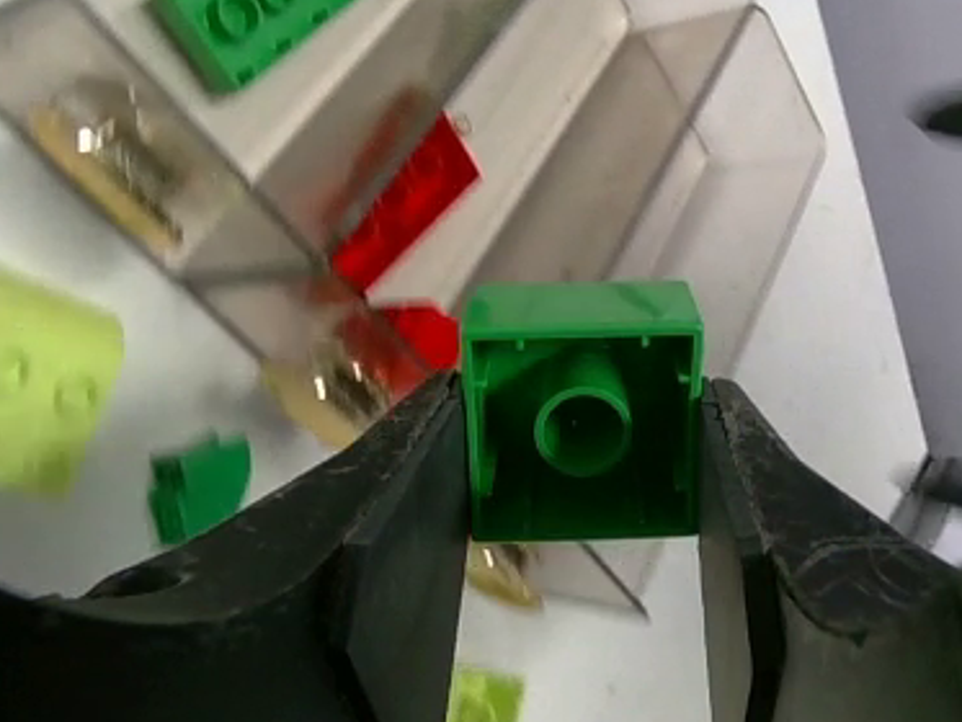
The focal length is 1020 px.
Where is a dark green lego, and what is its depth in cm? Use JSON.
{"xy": [576, 372], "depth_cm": 14.0}
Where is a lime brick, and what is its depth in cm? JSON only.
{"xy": [9, 403], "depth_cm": 21.7}
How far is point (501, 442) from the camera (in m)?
0.15
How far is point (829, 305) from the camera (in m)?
0.57
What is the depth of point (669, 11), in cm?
41.8
